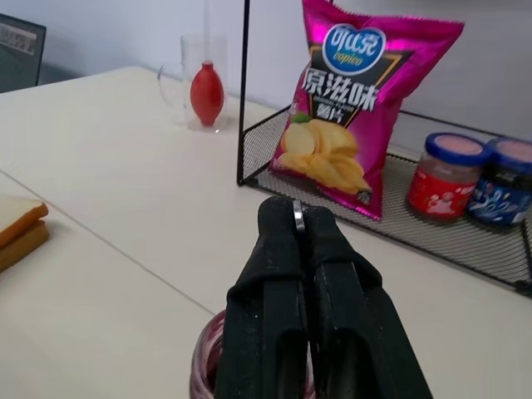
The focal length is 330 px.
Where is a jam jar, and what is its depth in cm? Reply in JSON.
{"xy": [453, 160], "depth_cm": 30.4}
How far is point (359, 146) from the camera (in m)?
0.303
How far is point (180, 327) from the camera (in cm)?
22.5
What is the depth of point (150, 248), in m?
0.285
